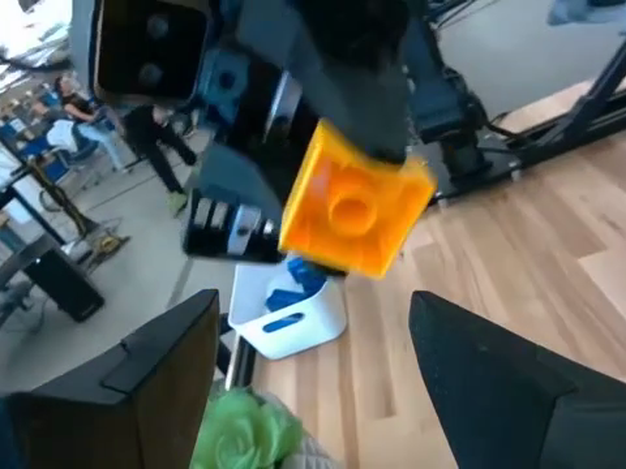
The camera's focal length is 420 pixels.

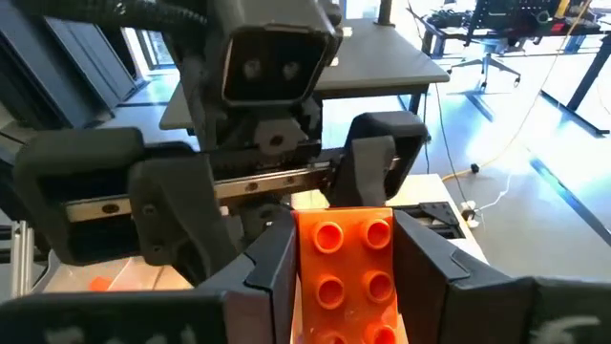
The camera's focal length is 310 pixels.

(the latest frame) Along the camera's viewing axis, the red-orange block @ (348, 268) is 0.10 metres out.
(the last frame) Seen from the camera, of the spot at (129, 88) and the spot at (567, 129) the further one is the spot at (129, 88).
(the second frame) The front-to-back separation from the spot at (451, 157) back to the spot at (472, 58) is 0.98 metres.
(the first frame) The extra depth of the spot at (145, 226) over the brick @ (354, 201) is 4.06 metres.
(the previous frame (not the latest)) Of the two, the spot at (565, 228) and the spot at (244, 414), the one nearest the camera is the spot at (244, 414).
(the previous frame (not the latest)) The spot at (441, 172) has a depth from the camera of 0.68 metres.
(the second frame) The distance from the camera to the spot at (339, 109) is 2.68 metres.
